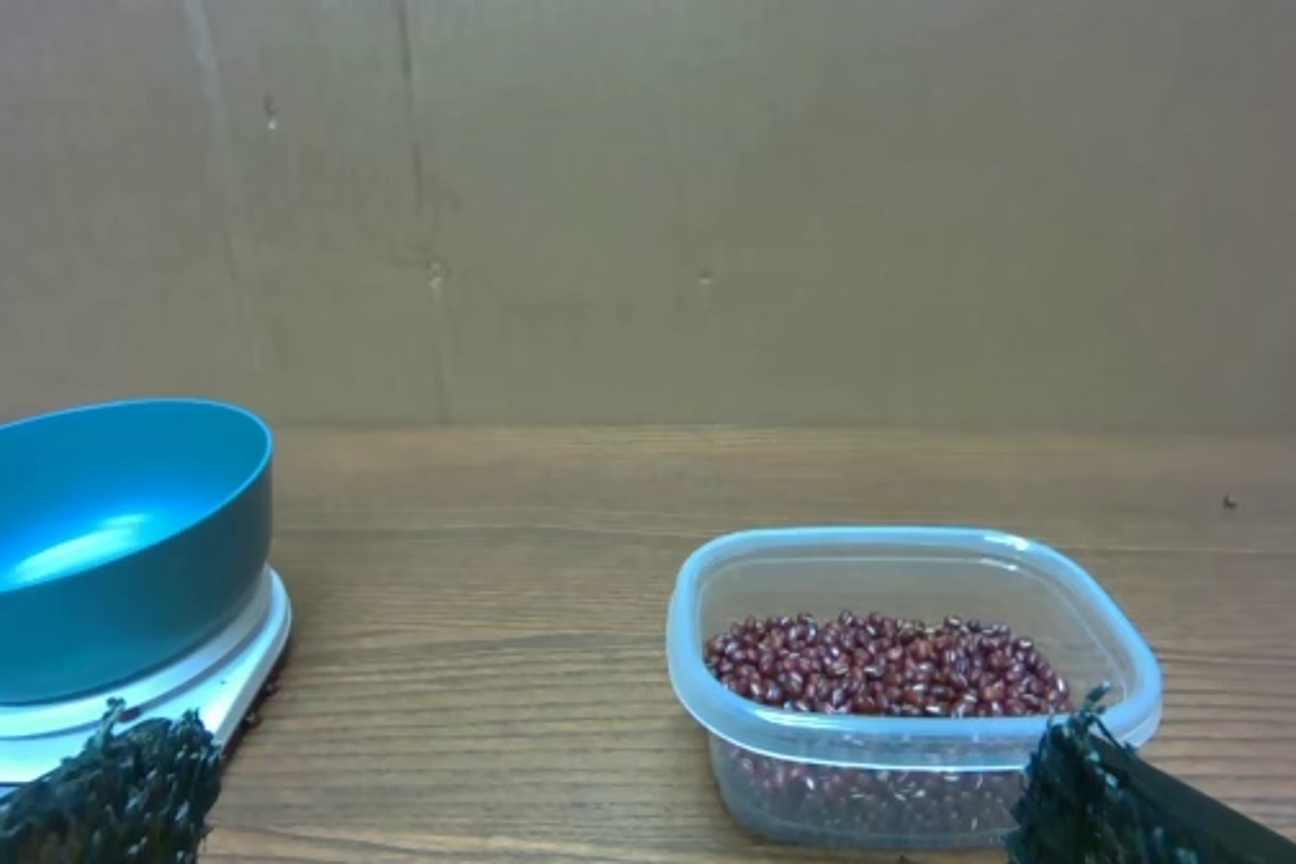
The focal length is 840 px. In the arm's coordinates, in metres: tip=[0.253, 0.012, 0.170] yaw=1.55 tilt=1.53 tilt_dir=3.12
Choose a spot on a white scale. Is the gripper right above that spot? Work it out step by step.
White scale: pixel (196, 685)
Spot straight below the gripper: below the image
Offset right in the image ≈ -0.180 m
Offset up in the image ≈ 0.193 m
Image right, in the arm's axes = (cos(yaw), sin(yaw)) = (cos(1.55), sin(1.55)) = (0.021, 1.000)
Image up, in the arm's axes = (-sin(yaw), cos(yaw)) = (-1.000, 0.021)
Move = offset right × image right + offset up × image up = -0.180 × (0.021, 1.000) + 0.193 × (-1.000, 0.021) = (-0.197, -0.176) m
Target = tip + move = (0.253, 0.012) + (-0.197, -0.176) = (0.056, -0.164) m
Length of the move = √((-0.197)² + (-0.176)²) = 0.264 m
Lined up (within 0.02 m)? 0.264 ≥ 0.02, so no
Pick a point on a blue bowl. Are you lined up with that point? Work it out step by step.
Blue bowl: pixel (55, 541)
Spot straight below the gripper: below the image
Offset right in the image ≈ -0.280 m
Offset up in the image ≈ 0.268 m
Image right, in the arm's axes = (cos(yaw), sin(yaw)) = (cos(1.55), sin(1.55)) = (0.021, 1.000)
Image up, in the arm's axes = (-sin(yaw), cos(yaw)) = (-1.000, 0.021)
Move = offset right × image right + offset up × image up = -0.280 × (0.021, 1.000) + 0.268 × (-1.000, 0.021) = (-0.274, -0.274) m
Target = tip + move = (0.253, 0.012) + (-0.274, -0.274) = (-0.021, -0.262) m
Length of the move = √((-0.274)² + (-0.274)²) = 0.387 m
Lined up (within 0.02 m)? 0.387 ≥ 0.02, so no
